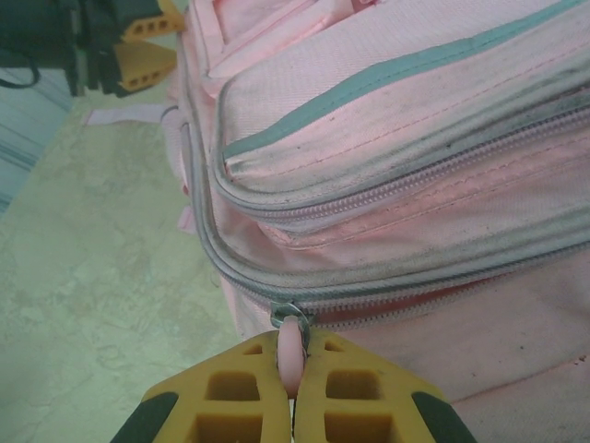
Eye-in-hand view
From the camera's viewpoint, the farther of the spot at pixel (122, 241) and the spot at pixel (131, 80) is the spot at pixel (122, 241).
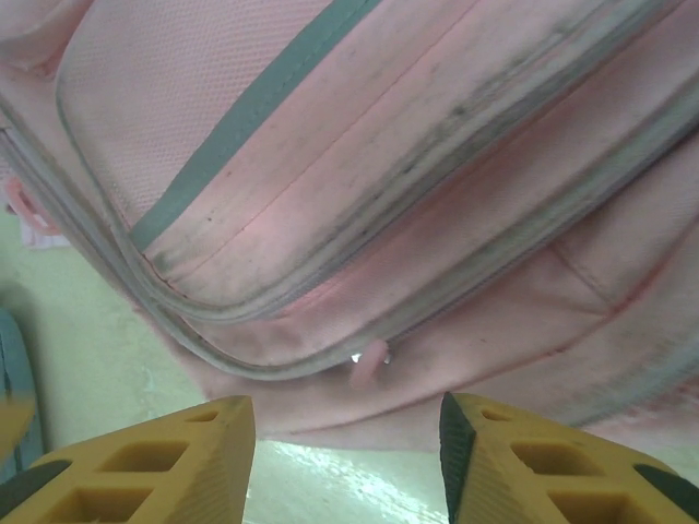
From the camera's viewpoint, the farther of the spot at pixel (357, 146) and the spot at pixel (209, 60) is the spot at pixel (209, 60).
